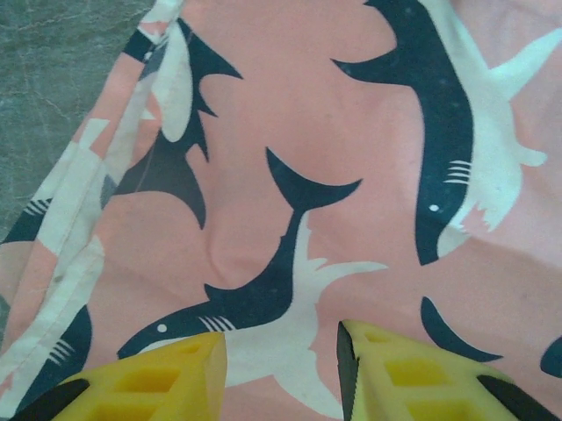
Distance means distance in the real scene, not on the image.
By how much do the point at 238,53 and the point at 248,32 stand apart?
0.034 feet

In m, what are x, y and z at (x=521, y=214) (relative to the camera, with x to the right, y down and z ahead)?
(0.127, 0.002, 0.178)

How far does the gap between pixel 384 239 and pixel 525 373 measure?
0.366 feet

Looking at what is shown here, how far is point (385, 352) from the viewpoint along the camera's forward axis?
0.073m

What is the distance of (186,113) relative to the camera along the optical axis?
6.54 inches

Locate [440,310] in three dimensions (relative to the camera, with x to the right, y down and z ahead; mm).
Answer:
(87, 52, 182)

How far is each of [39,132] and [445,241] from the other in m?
0.209

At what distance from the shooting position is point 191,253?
6.85 inches

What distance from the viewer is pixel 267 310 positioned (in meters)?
0.178

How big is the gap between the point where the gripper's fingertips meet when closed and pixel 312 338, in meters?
0.095

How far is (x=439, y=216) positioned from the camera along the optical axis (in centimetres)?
17.5

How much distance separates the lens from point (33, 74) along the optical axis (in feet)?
0.530

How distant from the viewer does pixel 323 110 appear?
0.169 metres

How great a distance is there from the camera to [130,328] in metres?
0.176

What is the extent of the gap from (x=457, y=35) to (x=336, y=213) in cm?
10.4

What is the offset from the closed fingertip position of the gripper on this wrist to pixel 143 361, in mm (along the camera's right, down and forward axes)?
(-29, -3, -22)

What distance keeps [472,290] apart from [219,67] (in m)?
0.173

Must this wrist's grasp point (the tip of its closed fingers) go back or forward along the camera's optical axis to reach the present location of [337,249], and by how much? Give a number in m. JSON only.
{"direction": "forward", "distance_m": 0.083}

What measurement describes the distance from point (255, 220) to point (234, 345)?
66 mm

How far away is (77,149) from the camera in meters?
0.166

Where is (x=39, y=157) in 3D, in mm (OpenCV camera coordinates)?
(-115, -26, 166)

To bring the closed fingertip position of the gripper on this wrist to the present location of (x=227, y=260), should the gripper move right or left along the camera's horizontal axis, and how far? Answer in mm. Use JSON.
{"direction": "left", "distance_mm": 26}
